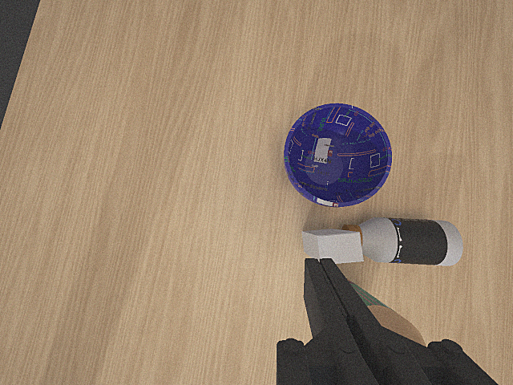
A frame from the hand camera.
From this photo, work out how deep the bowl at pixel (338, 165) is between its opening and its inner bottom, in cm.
5.4 centimeters

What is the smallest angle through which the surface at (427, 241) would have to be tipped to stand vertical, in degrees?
87°

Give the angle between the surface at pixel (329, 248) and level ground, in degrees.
0°

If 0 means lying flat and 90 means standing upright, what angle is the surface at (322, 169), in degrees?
0°

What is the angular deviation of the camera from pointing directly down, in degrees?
7°

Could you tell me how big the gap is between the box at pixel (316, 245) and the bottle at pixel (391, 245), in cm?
0.5 centimeters

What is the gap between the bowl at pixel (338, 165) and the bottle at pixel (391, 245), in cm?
2.3 centimeters

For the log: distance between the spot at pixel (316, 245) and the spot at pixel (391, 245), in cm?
8.5 centimeters

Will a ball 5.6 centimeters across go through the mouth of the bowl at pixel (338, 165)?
Yep

